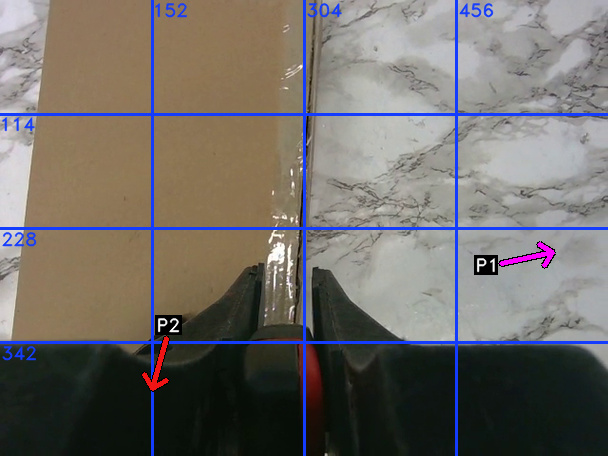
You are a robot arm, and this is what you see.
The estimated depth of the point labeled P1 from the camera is 27.6 centimetres.
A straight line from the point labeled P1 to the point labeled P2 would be 30.7 centimetres long.
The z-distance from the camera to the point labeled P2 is 4.6 centimetres.
